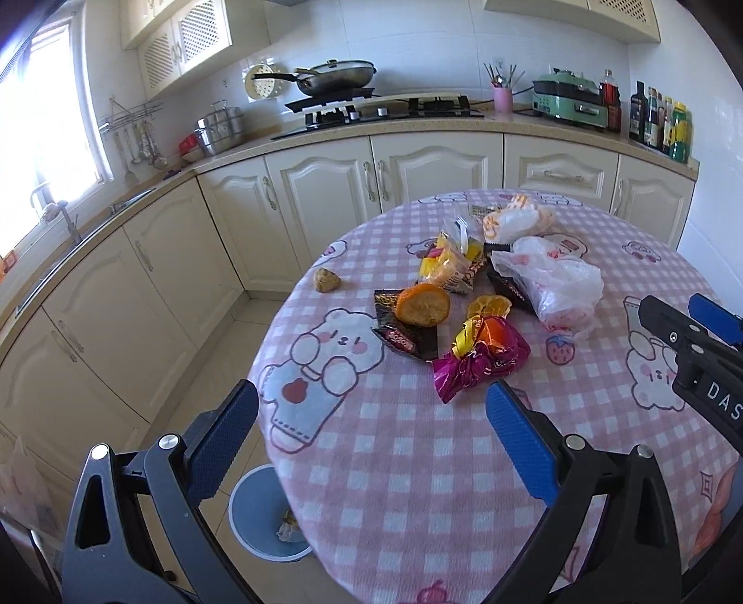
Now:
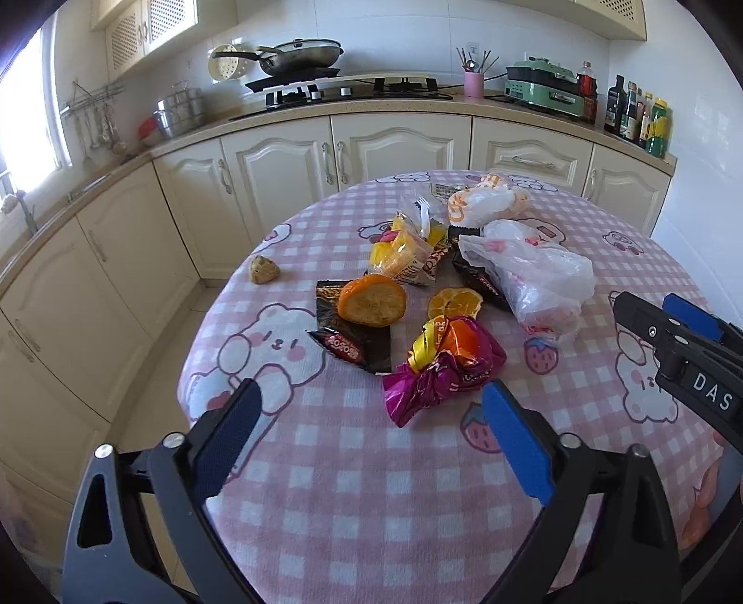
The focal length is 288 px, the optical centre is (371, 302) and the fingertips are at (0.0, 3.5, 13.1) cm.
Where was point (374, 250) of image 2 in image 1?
[423, 264]
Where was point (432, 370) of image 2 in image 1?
[470, 356]
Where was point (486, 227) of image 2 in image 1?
[515, 244]
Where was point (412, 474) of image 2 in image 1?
[454, 440]
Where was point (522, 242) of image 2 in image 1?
[543, 255]
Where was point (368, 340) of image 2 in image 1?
[419, 337]
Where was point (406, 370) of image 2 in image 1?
[450, 357]
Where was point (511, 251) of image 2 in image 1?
[533, 263]
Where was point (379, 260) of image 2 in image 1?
[428, 272]
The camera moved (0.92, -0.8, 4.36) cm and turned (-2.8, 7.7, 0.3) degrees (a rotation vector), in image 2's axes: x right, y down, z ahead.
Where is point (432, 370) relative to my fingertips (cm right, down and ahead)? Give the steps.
Match in image 1: (470, 356)
Lens distortion: too large to triangulate
Depth ≈ 13.7 cm
Right of the camera = (x - centre x) * depth / focal length = (432 - 371) * 13.7 / 288 = 2.9 cm
Down from the camera = (y - centre y) * depth / focal length = (370 - 302) * 13.7 / 288 = 3.2 cm
Offset = (right, down, depth) - fingertips = (2.9, 3.2, 13.7) - (0.0, 3.5, 13.1) = (2.9, -0.3, 0.6) cm
Is that point where the fingertips would close? maybe
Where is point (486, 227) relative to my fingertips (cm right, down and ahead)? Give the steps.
Match in image 1: (515, 244)
Lens distortion: too large to triangulate
Depth ≈ 20.5 cm
Right of the camera ≈ 8.9 cm
Down from the camera ≈ -5.8 cm
Offset = (right, down, depth) - fingertips = (8.9, -5.8, 20.5) - (0.0, 3.5, 13.1) = (8.9, -9.3, 7.4) cm
Is that point where the fingertips would close? no
